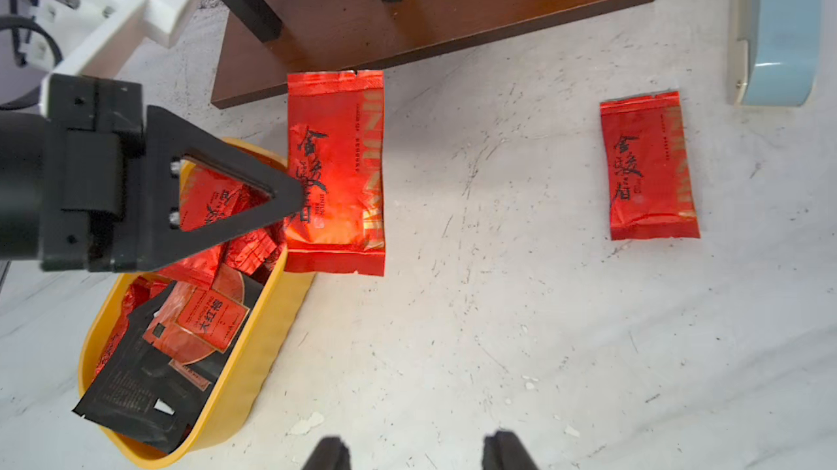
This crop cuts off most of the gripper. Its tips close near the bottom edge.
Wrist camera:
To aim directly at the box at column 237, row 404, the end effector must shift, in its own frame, down.
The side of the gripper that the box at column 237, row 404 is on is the left.
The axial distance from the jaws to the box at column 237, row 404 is 18.4cm.
